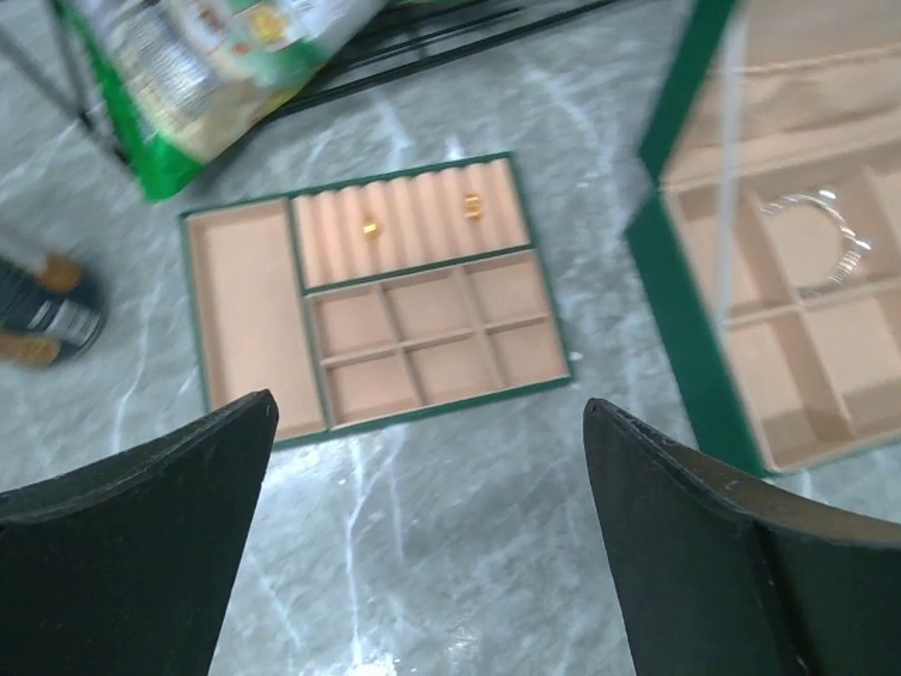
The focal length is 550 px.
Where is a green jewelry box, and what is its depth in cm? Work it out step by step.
Pixel: (386, 299)
Edges: (197, 336), (542, 267)
Apparent size = sqrt((542 - 197)^2 + (336 - 267)^2) = 352 px
Physical size ≈ 22.1 cm
Distance from the camera = focal length * physical size / apparent size = 550 * 22.1 / 352 = 34.5 cm
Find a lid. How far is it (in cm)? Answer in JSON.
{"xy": [814, 80], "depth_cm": 29.9}
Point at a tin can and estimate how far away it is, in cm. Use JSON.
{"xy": [51, 299], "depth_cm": 29.4}
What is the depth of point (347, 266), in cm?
34.0
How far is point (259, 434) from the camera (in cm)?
14.0
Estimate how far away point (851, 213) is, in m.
0.373
